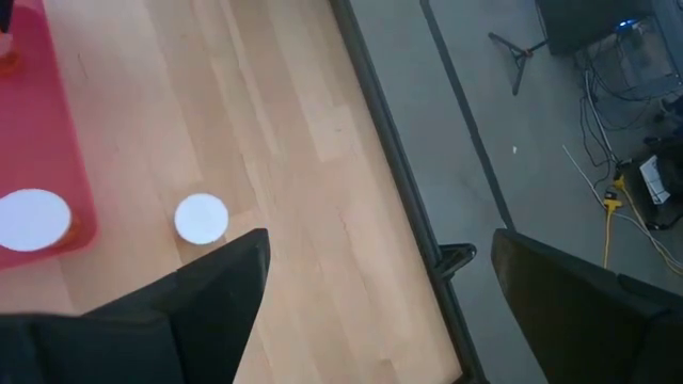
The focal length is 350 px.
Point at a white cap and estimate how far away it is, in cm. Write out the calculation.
Pixel: (34, 209)
Opposite edges: (35, 189), (35, 250)
Apparent span = 250 - 189 = 61 px
Real span ≈ 4.5 cm
Depth = focal length · real span / apparent span = 350 · 4.5 / 61 = 25.8 cm
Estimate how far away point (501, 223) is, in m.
1.830
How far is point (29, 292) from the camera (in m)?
0.293
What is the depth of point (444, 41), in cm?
186.7
